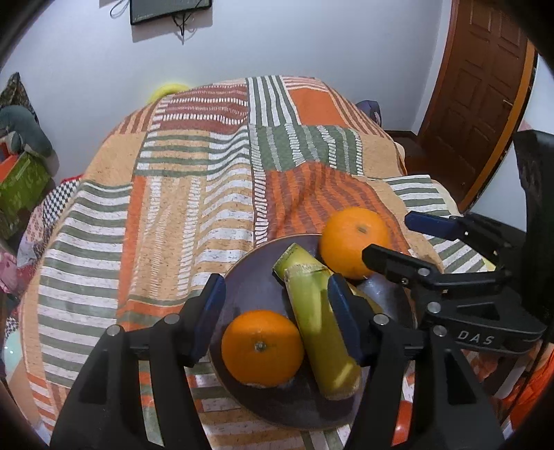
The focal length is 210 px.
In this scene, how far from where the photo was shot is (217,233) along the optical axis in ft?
0.719

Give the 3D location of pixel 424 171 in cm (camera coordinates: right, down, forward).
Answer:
(124.9, -44.3, 146.8)

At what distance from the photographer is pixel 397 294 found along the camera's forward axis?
0.185m

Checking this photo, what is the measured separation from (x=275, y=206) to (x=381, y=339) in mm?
212

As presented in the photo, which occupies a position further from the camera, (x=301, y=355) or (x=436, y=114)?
(x=436, y=114)

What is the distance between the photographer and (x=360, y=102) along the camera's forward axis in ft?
3.923

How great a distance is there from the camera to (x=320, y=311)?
0.137 metres

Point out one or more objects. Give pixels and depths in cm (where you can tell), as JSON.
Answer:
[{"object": "dark round plate", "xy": [256, 280], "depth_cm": 19.7}, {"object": "patchwork bedspread", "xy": [194, 193], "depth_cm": 28.4}, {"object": "wooden door", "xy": [485, 90]}]

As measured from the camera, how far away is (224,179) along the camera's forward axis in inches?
10.93

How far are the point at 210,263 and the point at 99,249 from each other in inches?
6.40

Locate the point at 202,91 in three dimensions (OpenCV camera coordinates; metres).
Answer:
(-0.173, -0.304, 0.399)

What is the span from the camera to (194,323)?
0.249ft

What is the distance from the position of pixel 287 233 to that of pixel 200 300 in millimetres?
162

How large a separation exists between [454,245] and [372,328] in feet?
0.882

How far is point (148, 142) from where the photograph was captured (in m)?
0.296

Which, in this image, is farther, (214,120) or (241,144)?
(214,120)

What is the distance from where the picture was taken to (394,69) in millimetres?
1151

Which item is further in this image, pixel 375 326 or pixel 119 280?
pixel 119 280
